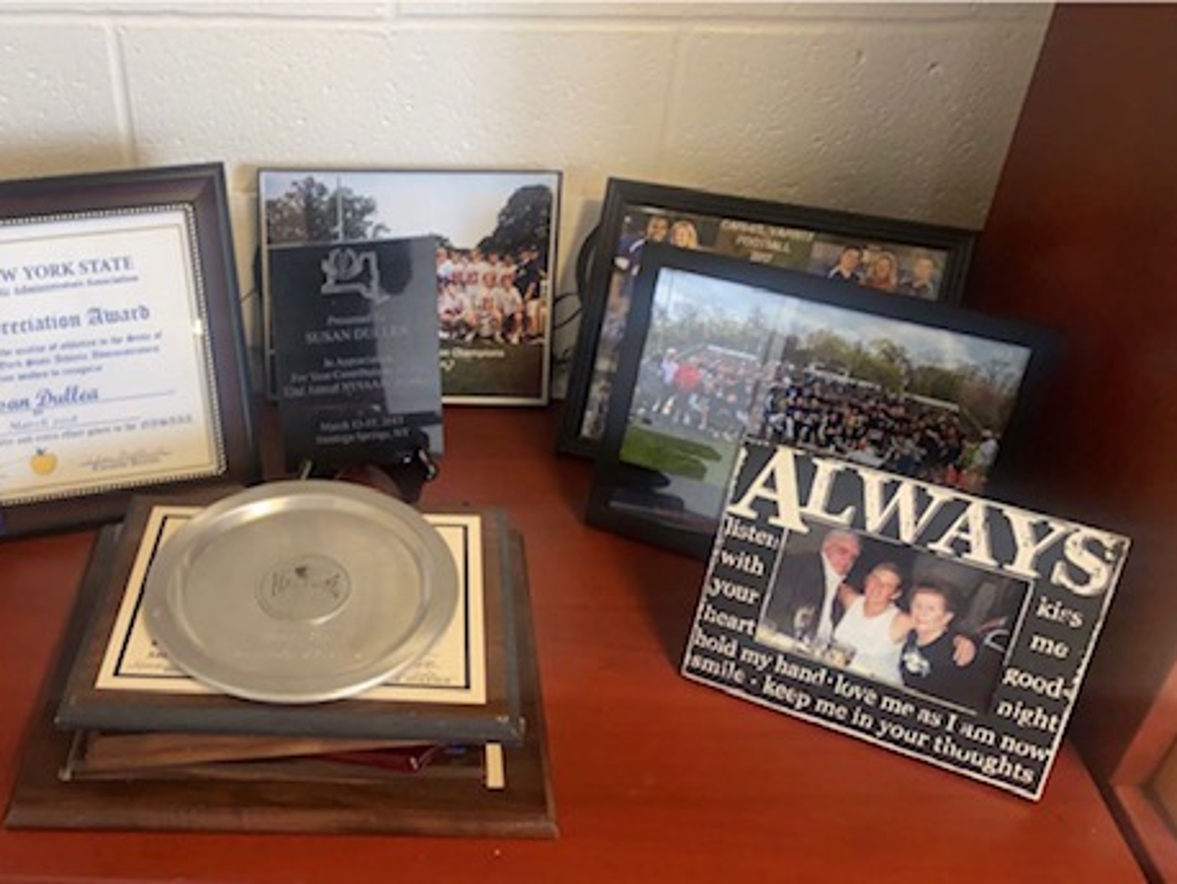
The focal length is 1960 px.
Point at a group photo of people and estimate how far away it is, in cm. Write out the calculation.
Location: (893, 615)
Endpoints: (772, 582), (1008, 646)
Apparent size = sqrt((1008 - 772)**2 + (646 - 582)**2) = 245 px
Real size ~ 14.7 cm
Distance = focal length * real size / apparent size = 1960 * 14.7 / 245 = 117.6 cm
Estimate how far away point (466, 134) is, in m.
1.436
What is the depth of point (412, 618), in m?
1.202
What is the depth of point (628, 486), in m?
1.370
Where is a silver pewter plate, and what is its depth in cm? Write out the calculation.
Location: (299, 592)
Endpoints: (145, 607), (456, 576)
Apparent size = sqrt((456 - 145)**2 + (607 - 576)**2) = 313 px
Real size ~ 19.5 cm
Distance = focal length * real size / apparent size = 1960 * 19.5 / 313 = 122.1 cm
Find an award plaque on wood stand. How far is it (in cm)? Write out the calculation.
Location: (286, 741)
Endpoints: (29, 731), (543, 725)
Apparent size = sqrt((543 - 29)**2 + (731 - 725)**2) = 514 px
Real size ~ 30.7 cm
Distance = focal length * real size / apparent size = 1960 * 30.7 / 514 = 117.1 cm
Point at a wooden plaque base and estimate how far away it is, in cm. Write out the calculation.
Location: (291, 782)
Endpoints: (19, 772), (548, 772)
Apparent size = 548 - 19 = 529 px
Real size ~ 31.5 cm
Distance = focal length * real size / apparent size = 1960 * 31.5 / 529 = 116.7 cm
